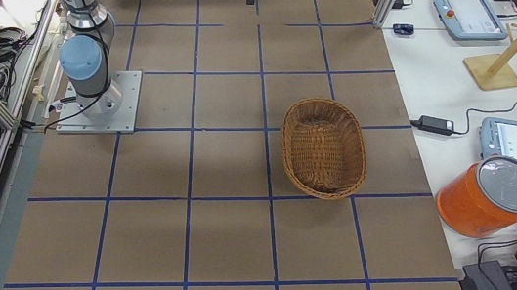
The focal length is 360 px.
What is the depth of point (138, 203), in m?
1.059
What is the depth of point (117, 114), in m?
1.198
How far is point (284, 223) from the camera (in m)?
1.026
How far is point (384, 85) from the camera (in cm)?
126.5
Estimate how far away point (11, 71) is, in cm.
215.4
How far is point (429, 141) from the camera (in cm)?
124.7
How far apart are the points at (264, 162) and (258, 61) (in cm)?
42.4
